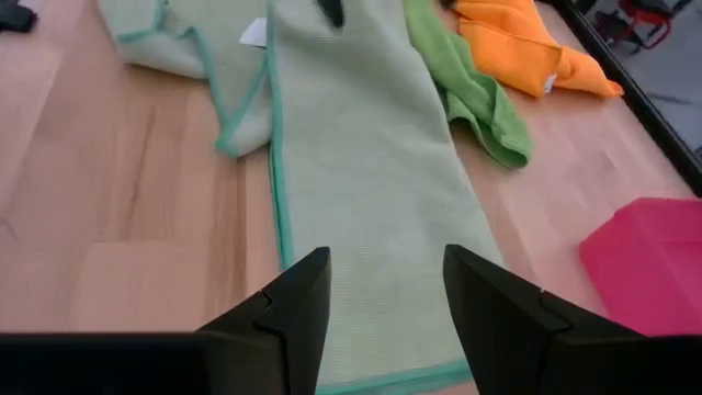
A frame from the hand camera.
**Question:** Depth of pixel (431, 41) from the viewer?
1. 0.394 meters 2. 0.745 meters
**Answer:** 1.

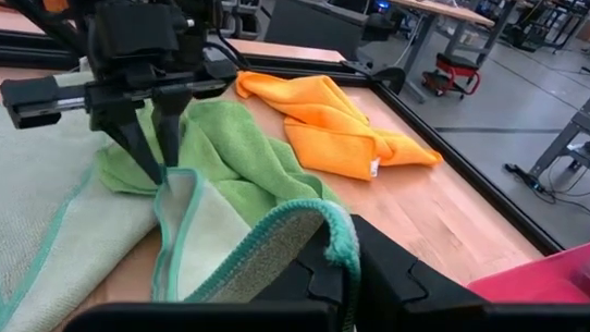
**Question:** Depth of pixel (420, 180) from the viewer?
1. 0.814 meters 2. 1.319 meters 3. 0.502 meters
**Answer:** 3.

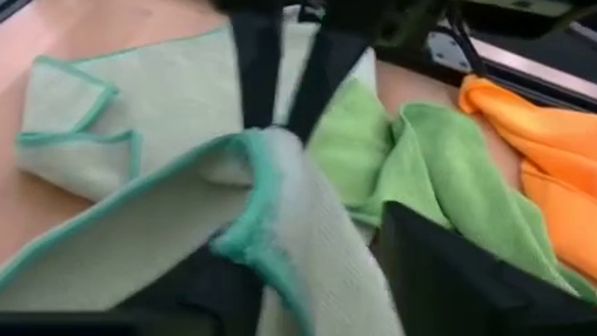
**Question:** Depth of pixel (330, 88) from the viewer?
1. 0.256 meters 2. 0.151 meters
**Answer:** 2.

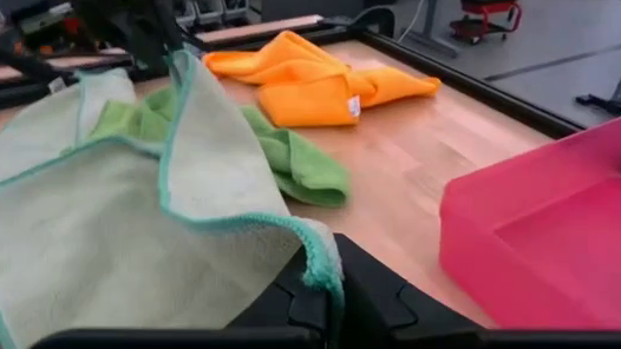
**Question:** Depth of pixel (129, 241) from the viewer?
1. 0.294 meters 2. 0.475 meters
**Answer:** 1.

